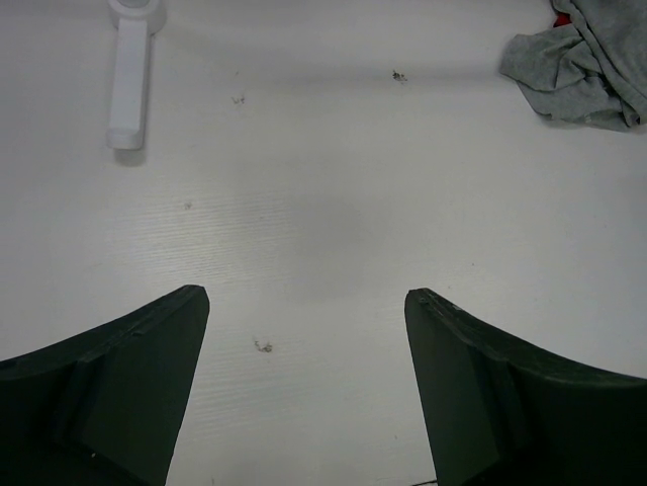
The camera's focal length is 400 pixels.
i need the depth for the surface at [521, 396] 0.067 m.
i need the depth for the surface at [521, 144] 0.476 m.
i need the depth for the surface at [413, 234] 0.424 m.
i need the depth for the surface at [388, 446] 0.361 m.
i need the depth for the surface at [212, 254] 0.390 m.
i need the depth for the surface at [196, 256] 0.387 m.
